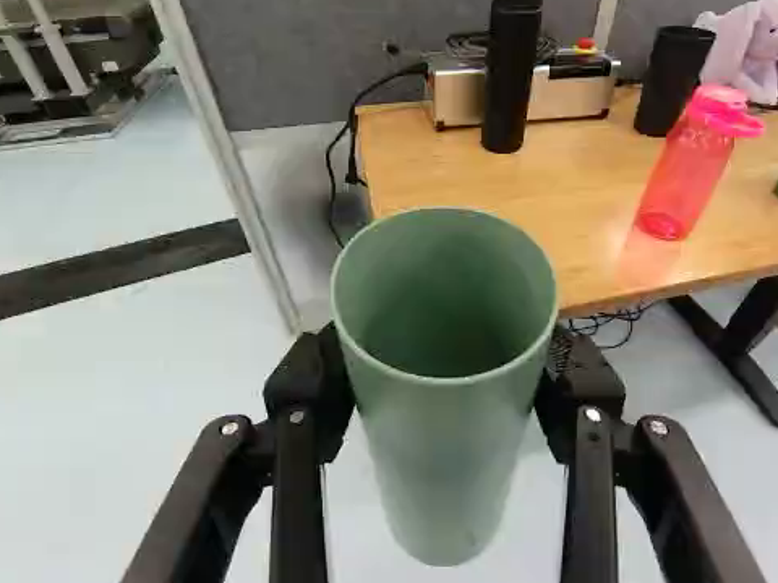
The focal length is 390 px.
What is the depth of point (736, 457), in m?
0.94
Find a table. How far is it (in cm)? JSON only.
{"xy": [571, 198], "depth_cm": 55.4}
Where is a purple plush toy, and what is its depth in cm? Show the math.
Position in the image: (757, 46)
Opposite edges: (751, 2), (751, 102)
Apparent size = 102 − 2 = 100 px
Actual size ≈ 18.7 cm
Distance from the camera = focal length × actual size / apparent size = 390 × 18.7 / 100 = 72.9 cm
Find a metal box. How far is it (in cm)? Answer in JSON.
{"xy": [571, 88], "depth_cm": 71.3}
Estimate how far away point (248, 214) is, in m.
0.92
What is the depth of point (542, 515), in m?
0.80
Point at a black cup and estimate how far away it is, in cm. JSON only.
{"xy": [671, 78], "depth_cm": 63.8}
